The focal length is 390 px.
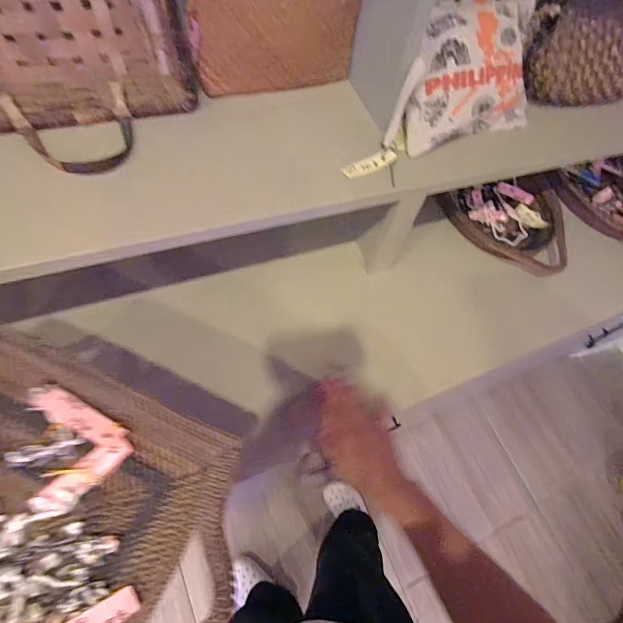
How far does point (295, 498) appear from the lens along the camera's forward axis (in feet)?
4.274

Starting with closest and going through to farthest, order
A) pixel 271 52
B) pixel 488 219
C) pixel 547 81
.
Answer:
pixel 271 52 < pixel 547 81 < pixel 488 219

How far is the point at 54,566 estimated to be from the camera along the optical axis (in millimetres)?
289

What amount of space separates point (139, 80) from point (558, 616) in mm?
1931

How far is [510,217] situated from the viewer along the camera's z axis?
2.399 ft

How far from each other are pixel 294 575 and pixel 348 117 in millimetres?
1305

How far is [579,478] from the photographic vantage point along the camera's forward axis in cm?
147.3

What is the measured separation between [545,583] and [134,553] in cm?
163.9

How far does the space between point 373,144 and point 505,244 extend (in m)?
0.344

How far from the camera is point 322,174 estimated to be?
21.12 inches

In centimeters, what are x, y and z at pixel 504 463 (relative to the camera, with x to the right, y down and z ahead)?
(78.3, 61.6, 144.7)

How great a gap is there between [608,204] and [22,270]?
1015mm

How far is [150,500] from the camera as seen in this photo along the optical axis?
1.037 ft

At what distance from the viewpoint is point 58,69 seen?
46.6cm

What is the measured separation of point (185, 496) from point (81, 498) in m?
0.078

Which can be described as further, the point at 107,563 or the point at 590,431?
the point at 590,431

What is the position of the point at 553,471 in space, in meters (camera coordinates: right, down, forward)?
(1.015, 0.671, 1.477)

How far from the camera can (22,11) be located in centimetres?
42.1

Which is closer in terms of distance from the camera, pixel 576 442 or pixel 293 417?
pixel 293 417

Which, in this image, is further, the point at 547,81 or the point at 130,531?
the point at 547,81

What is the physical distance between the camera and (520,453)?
1.482 metres

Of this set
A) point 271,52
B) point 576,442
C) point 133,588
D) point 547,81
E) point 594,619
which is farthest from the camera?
point 576,442

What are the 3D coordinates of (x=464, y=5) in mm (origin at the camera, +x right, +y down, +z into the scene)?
(179, -350, 456)
